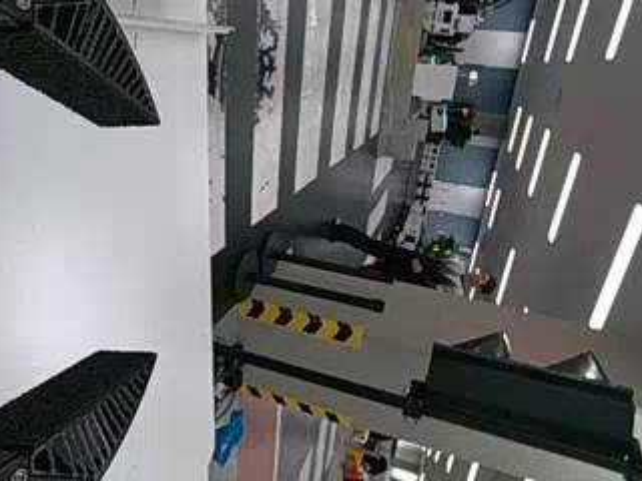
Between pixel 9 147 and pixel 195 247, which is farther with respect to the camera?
pixel 195 247

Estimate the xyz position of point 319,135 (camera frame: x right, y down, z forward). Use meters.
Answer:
(-0.010, -0.890, 3.668)

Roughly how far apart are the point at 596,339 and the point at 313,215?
235.5 cm

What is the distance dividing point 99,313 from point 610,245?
4.70 meters

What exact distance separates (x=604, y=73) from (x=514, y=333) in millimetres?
4368

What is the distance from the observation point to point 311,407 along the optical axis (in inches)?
111.92

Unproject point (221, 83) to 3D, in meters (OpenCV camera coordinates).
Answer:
(-0.466, -0.739, 2.022)

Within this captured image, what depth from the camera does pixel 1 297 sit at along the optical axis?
36.0 centimetres

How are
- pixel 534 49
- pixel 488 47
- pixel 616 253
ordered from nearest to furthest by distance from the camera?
pixel 616 253 < pixel 534 49 < pixel 488 47

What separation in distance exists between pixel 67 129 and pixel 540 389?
1.75 metres

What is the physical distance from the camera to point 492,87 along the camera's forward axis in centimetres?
1333.8

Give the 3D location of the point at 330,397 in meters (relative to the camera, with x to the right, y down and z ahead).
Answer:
(0.056, 1.007, 2.780)

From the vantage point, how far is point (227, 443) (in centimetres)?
282.6

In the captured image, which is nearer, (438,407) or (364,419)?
(438,407)

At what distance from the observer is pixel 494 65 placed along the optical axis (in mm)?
13155

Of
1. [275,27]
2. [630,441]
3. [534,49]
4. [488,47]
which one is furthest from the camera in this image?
[488,47]

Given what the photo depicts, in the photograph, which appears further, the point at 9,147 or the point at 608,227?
the point at 608,227

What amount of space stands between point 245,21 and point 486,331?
2.26 m

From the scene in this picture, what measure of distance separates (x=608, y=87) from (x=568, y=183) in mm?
1261

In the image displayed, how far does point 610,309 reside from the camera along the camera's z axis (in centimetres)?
380.9

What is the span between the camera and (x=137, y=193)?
497 mm

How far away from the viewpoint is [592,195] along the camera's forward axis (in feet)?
16.01

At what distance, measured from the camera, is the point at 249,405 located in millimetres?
3267
